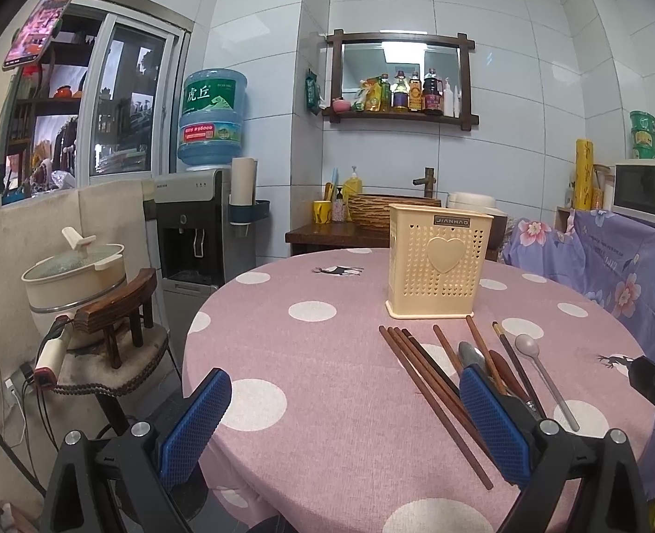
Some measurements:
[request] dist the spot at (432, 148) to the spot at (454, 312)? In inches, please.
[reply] 45.4 inches
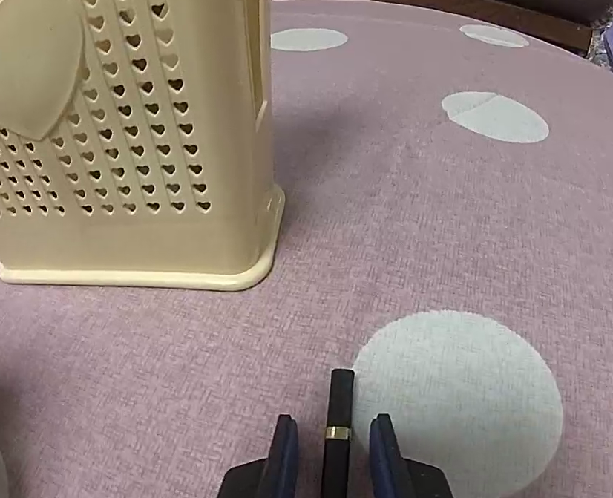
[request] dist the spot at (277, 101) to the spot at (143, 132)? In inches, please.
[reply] 6.8 inches
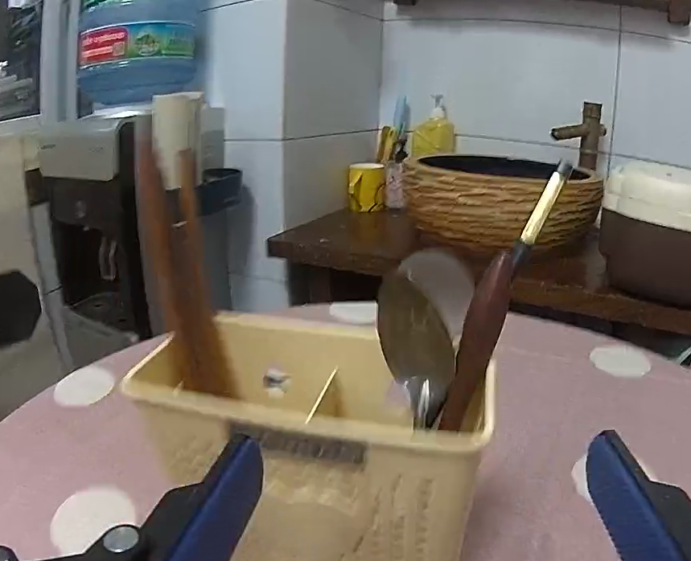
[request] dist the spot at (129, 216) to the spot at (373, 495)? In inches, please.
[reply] 32.1 inches
